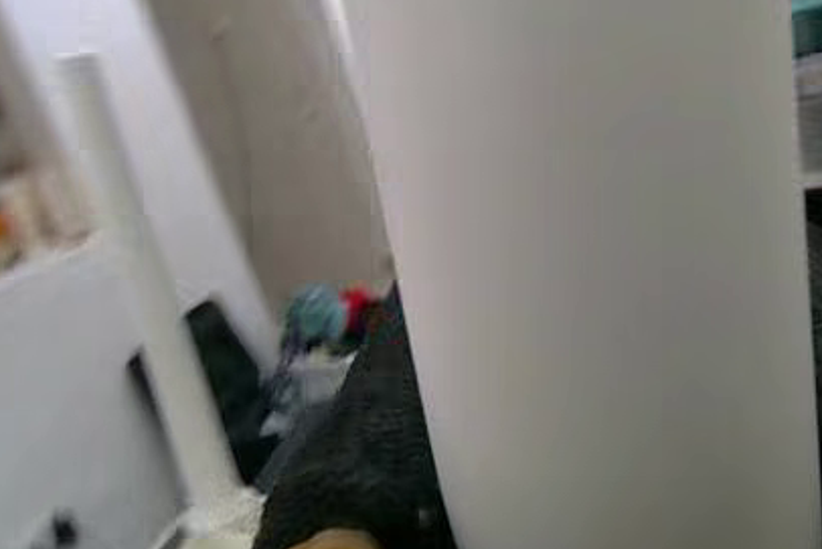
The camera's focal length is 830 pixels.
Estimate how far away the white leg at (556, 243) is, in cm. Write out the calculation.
Real span: about 3.2 cm
Opposite edges: (394, 255), (804, 227)
Span in pixels = sqrt((804 - 394)^2 + (255 - 227)^2) = 411 px
Depth = focal length * real span / span in pixels = 830 * 3.2 / 411 = 6.5 cm
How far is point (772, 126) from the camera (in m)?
0.069
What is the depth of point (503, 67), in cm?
6.4
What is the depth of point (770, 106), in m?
0.069
